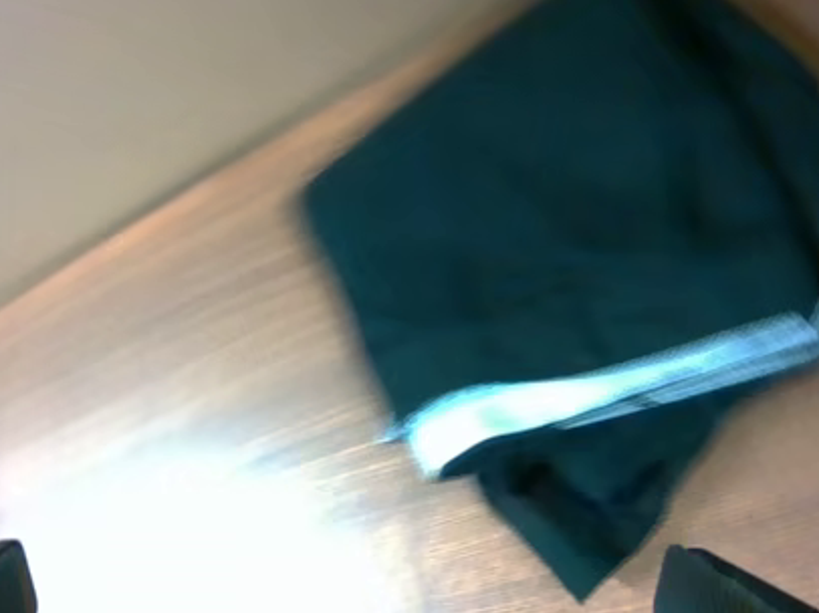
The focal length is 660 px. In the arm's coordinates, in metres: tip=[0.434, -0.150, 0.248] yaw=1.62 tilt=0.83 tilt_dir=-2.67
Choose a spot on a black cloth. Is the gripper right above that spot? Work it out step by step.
Black cloth: at (622, 194)
Going straight down, the gripper lands at: (564, 558)
Offset right in the image ≈ 0.042 m
Offset up in the image ≈ 0.154 m
Image right, in the arm's axes = (cos(yaw), sin(yaw)) = (cos(1.62), sin(1.62)) = (-0.049, 0.999)
Image up, in the arm's axes = (-sin(yaw), cos(yaw)) = (-0.999, -0.049)
Move = offset right × image right + offset up × image up = 0.042 × (-0.049, 0.999) + 0.154 × (-0.999, -0.049) = (-0.156, 0.034) m
Target = tip + move = (0.434, -0.150) + (-0.156, 0.034) = (0.278, -0.116) m
Length of the move = √((-0.156)² + 0.034²) = 0.160 m
Lined up (within 0.02 m)? 0.160 ≥ 0.02, so no
